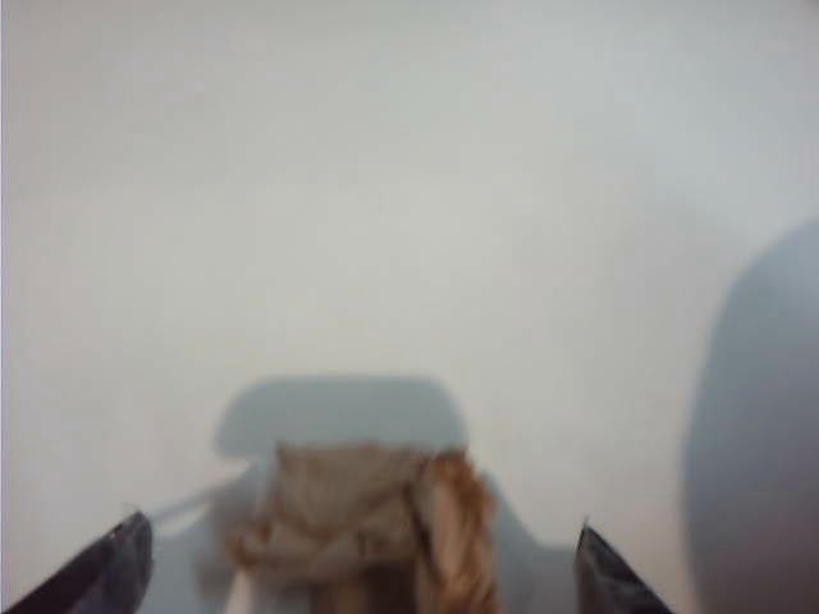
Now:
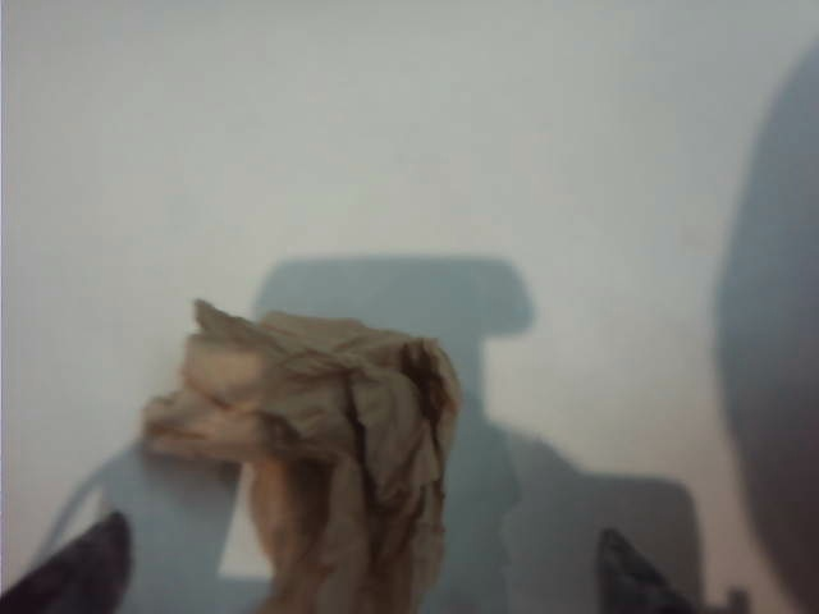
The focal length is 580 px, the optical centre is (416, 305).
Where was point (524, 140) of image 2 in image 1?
[531, 309]
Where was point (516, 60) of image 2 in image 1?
[528, 244]
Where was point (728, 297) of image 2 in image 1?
[694, 461]
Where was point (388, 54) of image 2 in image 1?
[425, 226]
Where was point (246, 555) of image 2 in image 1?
out of view
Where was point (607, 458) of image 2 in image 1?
hidden
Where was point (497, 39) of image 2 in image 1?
[513, 225]
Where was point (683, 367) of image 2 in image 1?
[657, 519]
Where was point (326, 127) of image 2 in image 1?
[371, 278]
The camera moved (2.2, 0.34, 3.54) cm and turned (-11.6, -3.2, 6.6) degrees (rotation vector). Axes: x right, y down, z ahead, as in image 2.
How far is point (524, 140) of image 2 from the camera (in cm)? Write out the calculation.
Match in image 1: (531, 309)
Lens distortion: small
Without the rotation = (531, 309) rotated by (11.6, 3.2, -6.6) degrees = (561, 174)
Parallax in x = 561 - 524 = 37 px
Pixels from centre = 561 - 416 = 145 px
Depth = (focal length * move right - pixels from centre * move ahead) / parallax = (580 * 2.2 - 145 * 3.54) / 37 = (1276 - 513.3) / 37 = 762.7 / 37 = 20.6 cm
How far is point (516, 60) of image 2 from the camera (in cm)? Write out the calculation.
Match in image 1: (528, 244)
Lens distortion: small
Without the rotation = (528, 244) rotated by (11.6, 3.2, -6.6) degrees = (553, 104)
Parallax in y = 104 - 60 = 44 px
Pixels from centre = 104 - 305 = -201 px
Depth = (focal length * move down - pixels from centre * move ahead) / parallax = (580 * 0.34 - (-201) * 3.54) / 44 = (197.2 - (-711.54)) / 44 = 908.74 / 44 = 20.7 cm
